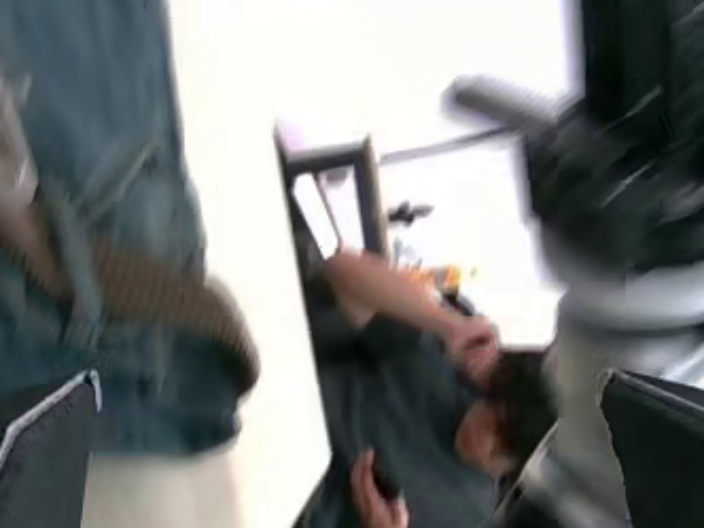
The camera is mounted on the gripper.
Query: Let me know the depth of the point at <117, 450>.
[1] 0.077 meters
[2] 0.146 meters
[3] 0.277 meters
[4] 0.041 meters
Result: 3
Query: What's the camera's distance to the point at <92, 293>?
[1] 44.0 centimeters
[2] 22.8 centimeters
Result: 2
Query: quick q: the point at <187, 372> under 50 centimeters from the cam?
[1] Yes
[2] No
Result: 1
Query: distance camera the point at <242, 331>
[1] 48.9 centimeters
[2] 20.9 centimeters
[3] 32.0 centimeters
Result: 3
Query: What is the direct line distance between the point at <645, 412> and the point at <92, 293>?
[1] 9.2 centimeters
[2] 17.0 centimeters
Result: 2
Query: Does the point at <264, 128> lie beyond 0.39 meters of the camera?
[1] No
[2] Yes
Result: 2
